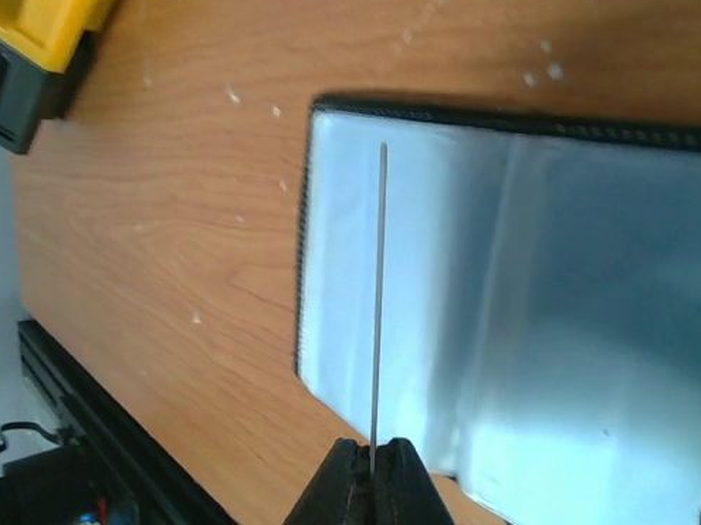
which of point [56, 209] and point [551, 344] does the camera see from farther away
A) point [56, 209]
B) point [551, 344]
A) point [56, 209]

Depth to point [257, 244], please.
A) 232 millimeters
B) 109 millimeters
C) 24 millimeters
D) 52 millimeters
A) 232 millimeters

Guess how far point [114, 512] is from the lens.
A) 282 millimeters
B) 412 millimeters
B) 412 millimeters

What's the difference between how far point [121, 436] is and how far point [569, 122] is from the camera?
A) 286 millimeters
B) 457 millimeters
A) 286 millimeters

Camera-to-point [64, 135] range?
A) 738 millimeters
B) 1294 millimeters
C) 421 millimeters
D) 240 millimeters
C) 421 millimeters

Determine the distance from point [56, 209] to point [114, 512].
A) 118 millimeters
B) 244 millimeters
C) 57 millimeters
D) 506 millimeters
B) 244 millimeters

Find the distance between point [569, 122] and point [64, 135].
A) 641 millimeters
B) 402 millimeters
B) 402 millimeters

